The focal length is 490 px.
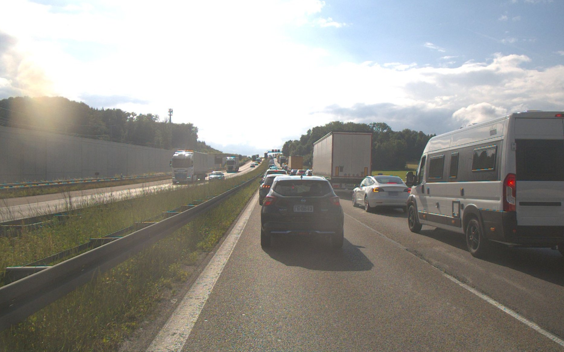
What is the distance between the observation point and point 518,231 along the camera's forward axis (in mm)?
7945

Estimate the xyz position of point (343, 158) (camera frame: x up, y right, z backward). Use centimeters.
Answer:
(106, 386, -3061)

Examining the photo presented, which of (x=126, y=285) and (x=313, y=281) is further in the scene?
(x=313, y=281)

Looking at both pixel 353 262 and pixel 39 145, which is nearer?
pixel 353 262

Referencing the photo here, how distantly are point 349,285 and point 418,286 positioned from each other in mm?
941

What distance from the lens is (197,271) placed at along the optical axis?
25.2ft

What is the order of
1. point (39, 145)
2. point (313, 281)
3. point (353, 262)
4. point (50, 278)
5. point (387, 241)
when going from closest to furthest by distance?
point (50, 278), point (313, 281), point (353, 262), point (387, 241), point (39, 145)

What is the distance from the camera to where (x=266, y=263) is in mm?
8414

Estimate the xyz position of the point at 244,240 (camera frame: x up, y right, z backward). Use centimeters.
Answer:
(-140, -85, -1108)

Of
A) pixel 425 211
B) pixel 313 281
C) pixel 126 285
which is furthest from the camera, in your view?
pixel 425 211

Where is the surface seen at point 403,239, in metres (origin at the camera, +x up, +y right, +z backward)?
(-1.44, 2.90, -11.59)

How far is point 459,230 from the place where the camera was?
1031 centimetres

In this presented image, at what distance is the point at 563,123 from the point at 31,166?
51.8m

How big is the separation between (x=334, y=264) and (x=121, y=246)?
3864mm

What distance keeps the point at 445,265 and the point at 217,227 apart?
608cm

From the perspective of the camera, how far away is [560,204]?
8.04m

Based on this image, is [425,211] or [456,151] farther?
[425,211]

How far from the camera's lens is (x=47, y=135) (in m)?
53.9

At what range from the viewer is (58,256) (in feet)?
17.6

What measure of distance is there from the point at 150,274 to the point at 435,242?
6.67m

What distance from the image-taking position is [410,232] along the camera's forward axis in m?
12.9

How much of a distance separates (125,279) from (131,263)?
1.05 m

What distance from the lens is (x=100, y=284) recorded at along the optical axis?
4.75 meters
